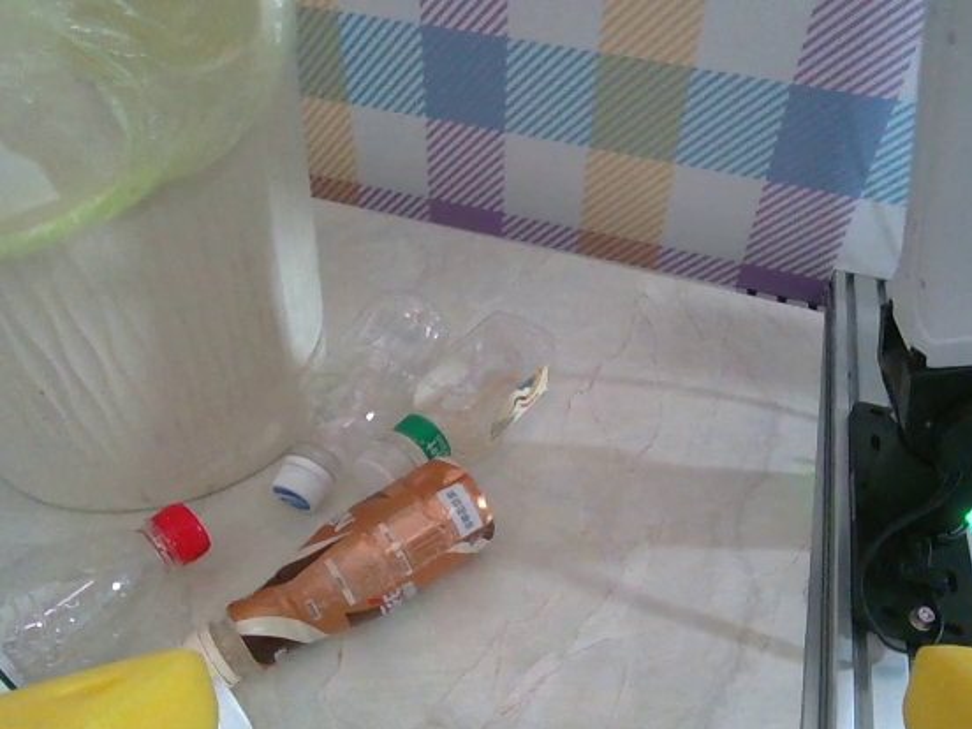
Only counting the approach direction, the red-capped bottle at (106, 590) is forward of the fingertip plane by 225 mm.
The arm's lateral step to align the jaws with the brown bottle at (361, 564) is 95 mm left.
The distance between the lens and the brown bottle at (361, 564) is 343 mm.
Straight-line range from the fingertips to the crumpled green-capped bottle at (476, 384): 424 mm.
Compared with the fingertips, the red-capped bottle at (106, 590) sits off to the side by 241 mm left.
